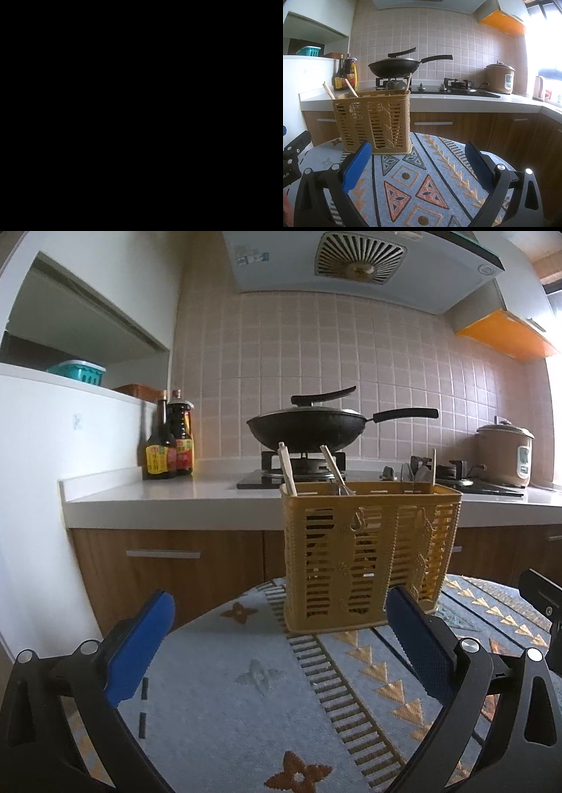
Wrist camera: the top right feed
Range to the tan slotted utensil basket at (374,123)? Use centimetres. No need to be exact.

About 23 cm.

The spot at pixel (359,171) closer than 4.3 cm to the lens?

No.

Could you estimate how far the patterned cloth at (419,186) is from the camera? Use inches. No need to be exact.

About 7 in.

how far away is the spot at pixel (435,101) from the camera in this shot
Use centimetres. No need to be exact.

About 39 cm.

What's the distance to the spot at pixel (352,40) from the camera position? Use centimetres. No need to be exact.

About 77 cm.

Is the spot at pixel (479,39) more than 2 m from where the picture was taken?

No.

